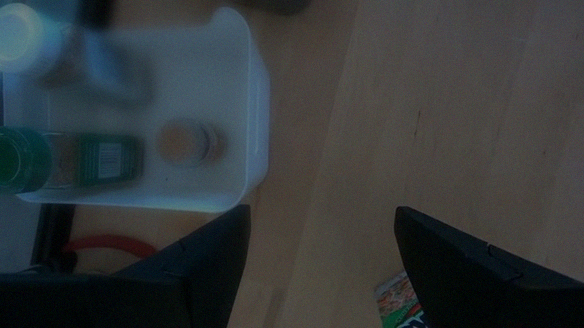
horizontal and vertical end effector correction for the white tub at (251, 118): left 40 mm, up 17 mm
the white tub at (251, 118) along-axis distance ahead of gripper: 103 mm
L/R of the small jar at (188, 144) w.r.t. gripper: left
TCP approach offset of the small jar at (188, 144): 116 mm
